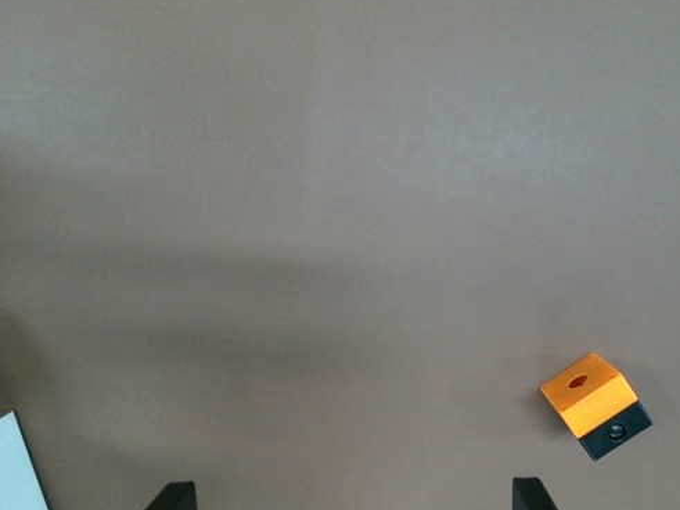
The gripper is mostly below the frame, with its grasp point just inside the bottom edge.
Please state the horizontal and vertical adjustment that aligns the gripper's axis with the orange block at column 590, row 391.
Right: 21.1 centimetres, down: 7.9 centimetres.

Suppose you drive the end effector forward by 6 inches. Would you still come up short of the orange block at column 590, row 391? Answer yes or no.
Yes.

